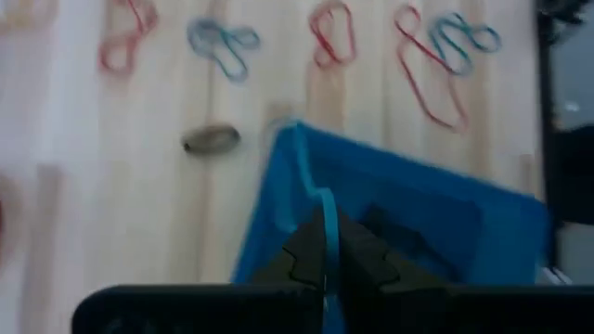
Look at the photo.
pixel 117,70 observed depth: 31.2 centimeters
pixel 26,308 observed depth: 28.5 centimeters
pixel 552,122 observed depth: 34.5 centimeters
pixel 254,267 observed depth: 30.2 centimeters
